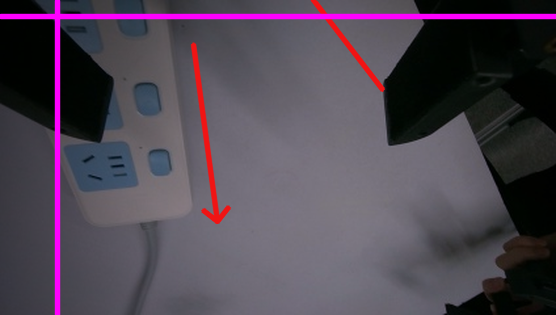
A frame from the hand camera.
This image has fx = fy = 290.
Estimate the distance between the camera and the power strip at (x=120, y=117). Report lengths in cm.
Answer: 15.8 cm
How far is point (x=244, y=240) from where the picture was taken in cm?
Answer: 27.8 cm
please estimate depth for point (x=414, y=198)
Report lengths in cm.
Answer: 31.3 cm
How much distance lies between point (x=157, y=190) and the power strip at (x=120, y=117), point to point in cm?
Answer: 5.5 cm
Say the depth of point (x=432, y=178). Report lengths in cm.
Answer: 30.2 cm
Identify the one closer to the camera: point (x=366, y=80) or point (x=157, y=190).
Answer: point (x=157, y=190)
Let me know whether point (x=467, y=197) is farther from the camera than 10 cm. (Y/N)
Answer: Y
